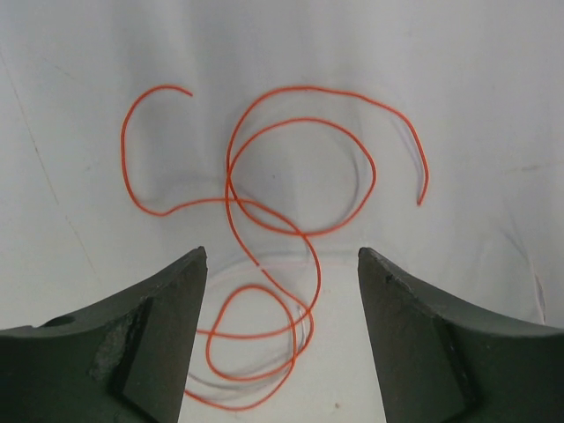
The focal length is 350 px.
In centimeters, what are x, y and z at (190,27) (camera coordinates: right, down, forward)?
(-4.9, -9.8, 18.1)

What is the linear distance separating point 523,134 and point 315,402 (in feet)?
0.713

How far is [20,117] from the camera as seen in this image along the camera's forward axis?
0.182 meters

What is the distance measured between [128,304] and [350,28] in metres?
0.178

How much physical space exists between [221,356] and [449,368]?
0.581 feet

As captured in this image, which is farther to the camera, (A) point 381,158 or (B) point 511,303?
(B) point 511,303

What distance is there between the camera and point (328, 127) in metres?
0.196

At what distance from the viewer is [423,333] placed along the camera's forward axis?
0.080 meters

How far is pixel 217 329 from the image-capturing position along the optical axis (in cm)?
21.4

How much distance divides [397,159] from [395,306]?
12.4cm

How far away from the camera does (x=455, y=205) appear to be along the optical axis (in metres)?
0.212

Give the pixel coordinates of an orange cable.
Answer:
(264, 206)

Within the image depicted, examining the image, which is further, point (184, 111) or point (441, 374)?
point (184, 111)

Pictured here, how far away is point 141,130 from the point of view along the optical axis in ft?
0.618

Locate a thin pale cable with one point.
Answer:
(264, 264)

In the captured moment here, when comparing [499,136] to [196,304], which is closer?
[196,304]

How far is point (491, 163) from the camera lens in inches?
8.24

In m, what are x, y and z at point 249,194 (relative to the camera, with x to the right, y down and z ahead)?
(-0.019, -0.011, 0.200)

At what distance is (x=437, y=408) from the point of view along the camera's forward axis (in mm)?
75
